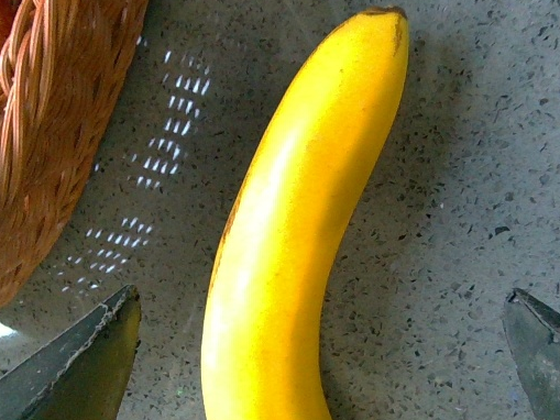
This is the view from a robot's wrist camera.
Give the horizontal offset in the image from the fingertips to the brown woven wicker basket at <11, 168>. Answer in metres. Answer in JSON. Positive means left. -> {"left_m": 0.088}
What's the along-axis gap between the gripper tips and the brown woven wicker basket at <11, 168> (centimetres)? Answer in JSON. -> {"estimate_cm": 3.8}
